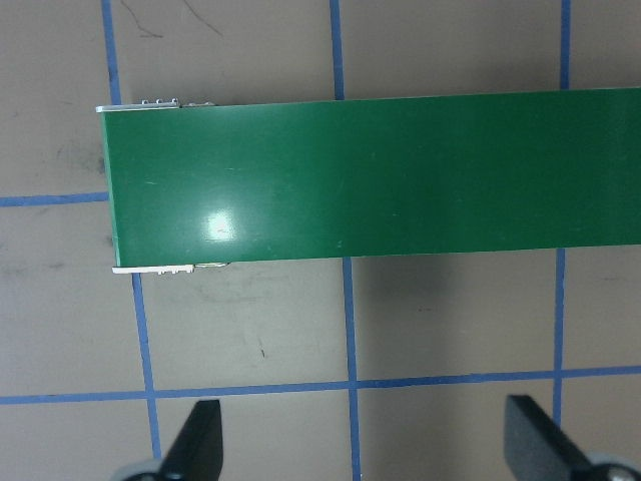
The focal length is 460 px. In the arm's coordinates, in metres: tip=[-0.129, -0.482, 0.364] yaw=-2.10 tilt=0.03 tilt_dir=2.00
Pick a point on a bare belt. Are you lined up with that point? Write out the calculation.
Bare belt: pixel (401, 169)
Going straight down, the gripper lands at: (342, 260)
Offset right in the picture ≈ 0.057 m
Offset up in the picture ≈ 0.088 m
Picture right, in the arm's axes = (cos(yaw), sin(yaw)) = (cos(-2.10), sin(-2.10)) = (-0.505, -0.863)
Picture up, in the arm's axes = (-sin(yaw), cos(yaw)) = (0.863, -0.505)
Move = offset right × picture right + offset up × picture up = 0.057 × (-0.505, -0.863) + 0.088 × (0.863, -0.505) = (0.047, -0.094) m
New position = tip + move = (-0.129, -0.482) + (0.047, -0.094) = (-0.082, -0.576) m
Distance to move = √(0.047² + (-0.094)²) = 0.105 m
Lined up (within 0.02 m)? 0.105 ≥ 0.02, so no
